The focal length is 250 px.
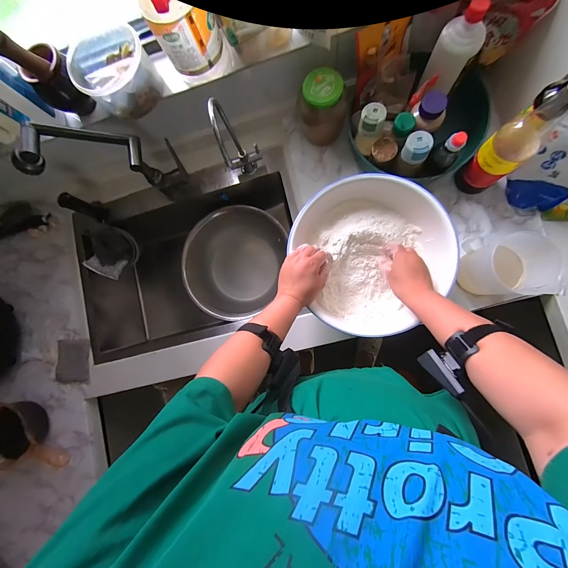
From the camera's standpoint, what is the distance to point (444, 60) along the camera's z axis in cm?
48.6

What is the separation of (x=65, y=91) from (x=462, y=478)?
83.0cm

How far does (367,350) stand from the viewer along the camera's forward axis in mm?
1253

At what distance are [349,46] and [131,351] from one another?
94.2cm

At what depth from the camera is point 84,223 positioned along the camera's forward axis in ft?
2.38

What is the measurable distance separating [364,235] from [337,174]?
0.670 ft

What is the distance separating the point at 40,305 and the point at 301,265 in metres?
0.73

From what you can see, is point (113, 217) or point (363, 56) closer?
point (363, 56)

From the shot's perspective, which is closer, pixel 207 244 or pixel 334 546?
pixel 334 546

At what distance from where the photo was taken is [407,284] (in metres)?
0.46

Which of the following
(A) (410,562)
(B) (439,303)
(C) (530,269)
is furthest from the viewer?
(C) (530,269)

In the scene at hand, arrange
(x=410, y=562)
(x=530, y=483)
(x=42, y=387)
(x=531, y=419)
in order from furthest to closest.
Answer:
(x=42, y=387), (x=531, y=419), (x=530, y=483), (x=410, y=562)

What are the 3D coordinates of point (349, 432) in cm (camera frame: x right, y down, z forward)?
(5.8, 13.2, 22.6)

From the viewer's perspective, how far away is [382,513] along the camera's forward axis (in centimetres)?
16.9

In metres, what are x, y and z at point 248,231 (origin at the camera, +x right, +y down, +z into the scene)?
(-0.111, -0.162, 0.790)

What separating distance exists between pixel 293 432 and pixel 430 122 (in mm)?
599

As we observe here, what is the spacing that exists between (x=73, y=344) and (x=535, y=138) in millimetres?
1101

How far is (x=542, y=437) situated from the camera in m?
0.26

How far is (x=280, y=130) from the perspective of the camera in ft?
2.23

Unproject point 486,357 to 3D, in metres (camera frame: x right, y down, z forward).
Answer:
(0.252, 0.092, 0.318)

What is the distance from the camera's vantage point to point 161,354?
694 millimetres

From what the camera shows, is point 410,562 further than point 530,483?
No

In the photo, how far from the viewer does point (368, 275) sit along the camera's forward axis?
572mm
